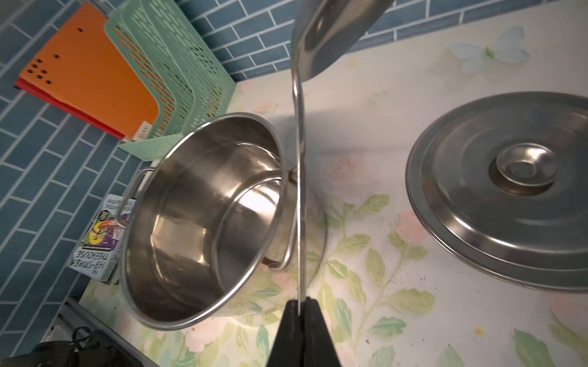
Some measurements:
Between the spot at pixel (174, 53) and the spot at pixel (490, 33), the one closer to the camera is the spot at pixel (490, 33).
Between the spot at pixel (111, 148) and the spot at pixel (408, 275), the one closer to the camera is the spot at pixel (408, 275).
Between the spot at pixel (54, 274) and the spot at pixel (467, 98), the one closer to the camera is the spot at pixel (467, 98).
The spot at pixel (111, 160) sits 642mm from the camera.
Straight-line distance, the spot at pixel (467, 98) to the spot at pixel (490, 33): 152mm.
